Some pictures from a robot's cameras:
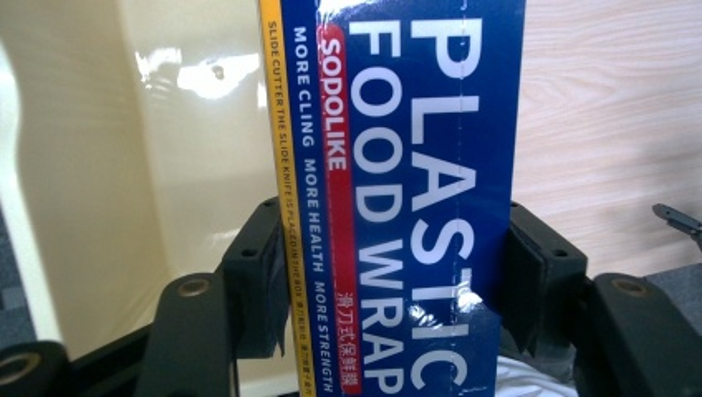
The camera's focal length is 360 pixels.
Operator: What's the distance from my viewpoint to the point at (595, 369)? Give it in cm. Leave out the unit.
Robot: 6.5
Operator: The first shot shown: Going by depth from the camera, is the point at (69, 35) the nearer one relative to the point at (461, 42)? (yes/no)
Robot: No.
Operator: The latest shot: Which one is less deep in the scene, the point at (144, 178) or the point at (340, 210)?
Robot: point at (340, 210)
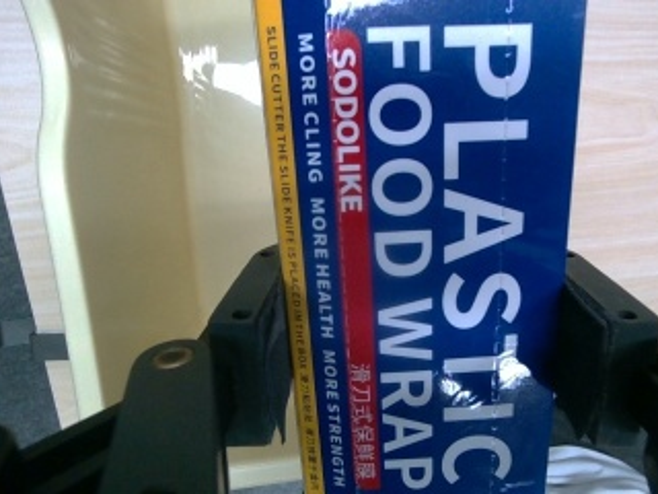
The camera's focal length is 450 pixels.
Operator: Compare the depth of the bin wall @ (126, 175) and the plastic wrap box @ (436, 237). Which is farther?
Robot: bin wall
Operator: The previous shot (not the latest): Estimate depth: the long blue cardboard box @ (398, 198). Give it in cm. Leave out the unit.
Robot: 8.1
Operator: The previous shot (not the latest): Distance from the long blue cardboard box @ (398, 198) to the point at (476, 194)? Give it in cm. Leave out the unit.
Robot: 1.8
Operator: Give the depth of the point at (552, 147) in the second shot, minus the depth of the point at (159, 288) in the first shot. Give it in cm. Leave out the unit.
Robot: -22.6
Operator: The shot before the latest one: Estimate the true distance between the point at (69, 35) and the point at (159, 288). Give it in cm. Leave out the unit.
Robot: 19.4
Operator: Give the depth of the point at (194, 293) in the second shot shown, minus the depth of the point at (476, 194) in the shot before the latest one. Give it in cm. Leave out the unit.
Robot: 24.4
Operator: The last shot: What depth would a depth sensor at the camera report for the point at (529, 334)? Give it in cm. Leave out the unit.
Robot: 8.3
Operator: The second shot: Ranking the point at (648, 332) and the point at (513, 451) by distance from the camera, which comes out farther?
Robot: point at (513, 451)
